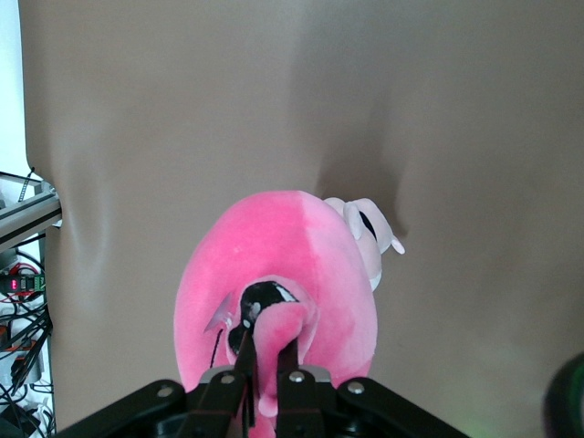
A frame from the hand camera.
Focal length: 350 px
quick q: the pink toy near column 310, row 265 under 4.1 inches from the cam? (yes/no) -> No
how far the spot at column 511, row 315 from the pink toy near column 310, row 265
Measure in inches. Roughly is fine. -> 23 inches
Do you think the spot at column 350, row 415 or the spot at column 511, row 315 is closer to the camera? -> The spot at column 350, row 415
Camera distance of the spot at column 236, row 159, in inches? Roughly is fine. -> 21 inches
